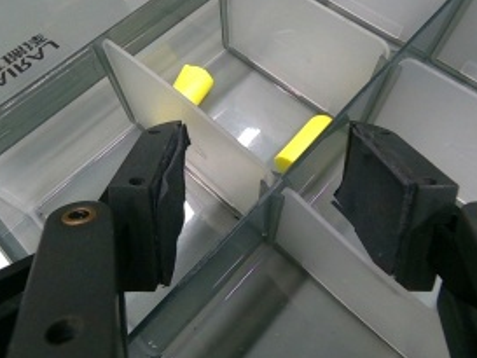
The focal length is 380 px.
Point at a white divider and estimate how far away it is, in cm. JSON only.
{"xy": [229, 168], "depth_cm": 9.3}
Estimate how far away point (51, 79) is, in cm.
10.2
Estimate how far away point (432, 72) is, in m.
0.09
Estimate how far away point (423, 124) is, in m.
0.11
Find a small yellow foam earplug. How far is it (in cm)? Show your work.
Pixel: (194, 82)
Edges: (181, 72), (207, 92)
Apparent size = sqrt((207 - 181)**2 + (92 - 72)**2) = 33 px
Actual size ~ 1.2 cm
Distance = focal length * actual size / apparent size = 380 * 1.2 / 33 = 13.8 cm
